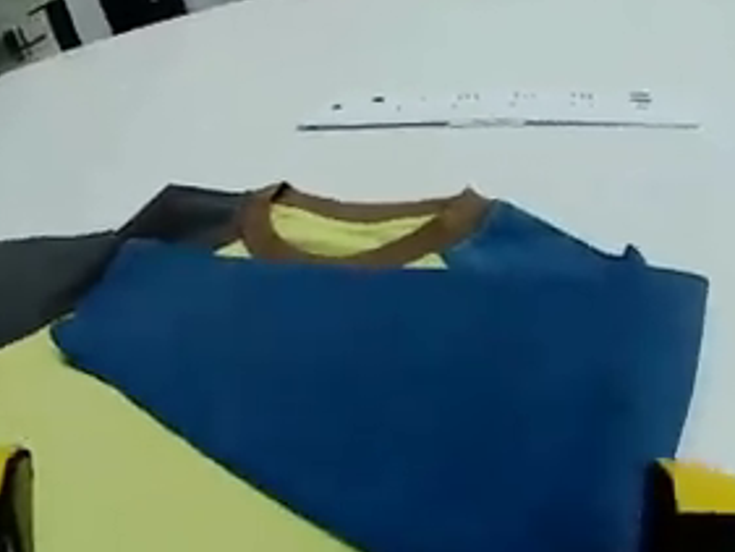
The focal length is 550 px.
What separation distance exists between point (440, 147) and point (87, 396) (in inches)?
9.84

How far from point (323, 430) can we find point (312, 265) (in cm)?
9.6

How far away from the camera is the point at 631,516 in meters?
0.134

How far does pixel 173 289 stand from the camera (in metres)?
0.272

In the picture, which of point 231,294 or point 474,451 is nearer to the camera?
point 474,451

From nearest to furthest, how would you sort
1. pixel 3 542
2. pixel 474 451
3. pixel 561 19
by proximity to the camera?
pixel 3 542, pixel 474 451, pixel 561 19

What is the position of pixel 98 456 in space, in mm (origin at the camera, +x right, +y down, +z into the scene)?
(-109, 79, 202)

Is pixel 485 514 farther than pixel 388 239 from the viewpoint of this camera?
No

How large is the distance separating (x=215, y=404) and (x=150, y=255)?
0.127 meters

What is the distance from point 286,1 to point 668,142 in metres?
0.789

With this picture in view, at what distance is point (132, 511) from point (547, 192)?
0.244 metres

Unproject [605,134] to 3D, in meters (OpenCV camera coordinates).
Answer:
(0.146, -0.082, 0.306)

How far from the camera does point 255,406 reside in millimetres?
205

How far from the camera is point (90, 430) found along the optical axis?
0.213m

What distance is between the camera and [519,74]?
1.312 feet

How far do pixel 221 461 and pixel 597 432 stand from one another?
5.11 inches

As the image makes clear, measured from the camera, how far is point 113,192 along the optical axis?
16.13 inches

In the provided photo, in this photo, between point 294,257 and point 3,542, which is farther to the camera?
point 294,257

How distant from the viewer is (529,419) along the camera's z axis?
0.561 feet

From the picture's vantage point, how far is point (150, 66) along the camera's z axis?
2.478 feet

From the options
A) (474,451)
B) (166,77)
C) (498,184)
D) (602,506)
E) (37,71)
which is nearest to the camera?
(602,506)

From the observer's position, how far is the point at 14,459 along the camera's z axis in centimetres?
9.0

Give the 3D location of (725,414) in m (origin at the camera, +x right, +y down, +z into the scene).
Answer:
(0.122, 0.051, 0.156)
